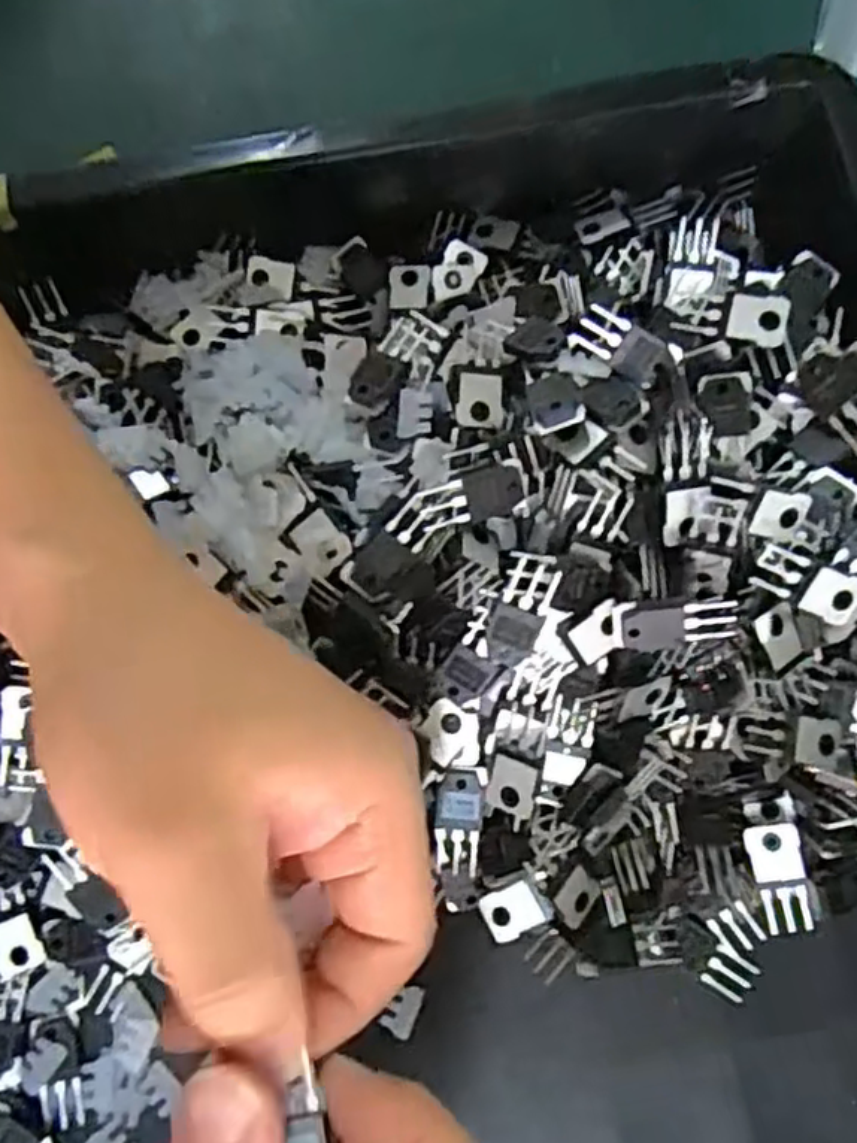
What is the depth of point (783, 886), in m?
0.288
